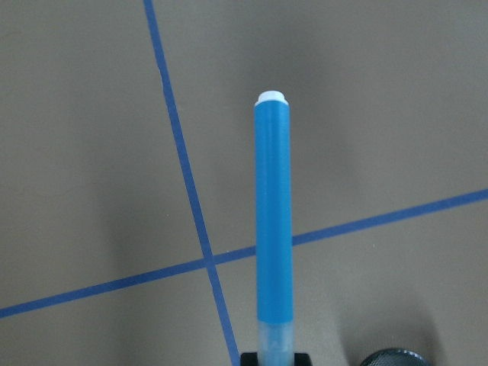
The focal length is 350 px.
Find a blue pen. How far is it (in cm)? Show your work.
Pixel: (271, 110)
Endpoints: (257, 228), (291, 228)
Apparent size = 291 - 257 = 34 px
Actual size: about 1.3 cm
Distance = focal length * actual size / apparent size = 350 * 1.3 / 34 = 13.4 cm
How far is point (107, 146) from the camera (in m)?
0.392
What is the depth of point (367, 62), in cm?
36.2
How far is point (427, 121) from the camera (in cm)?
35.4
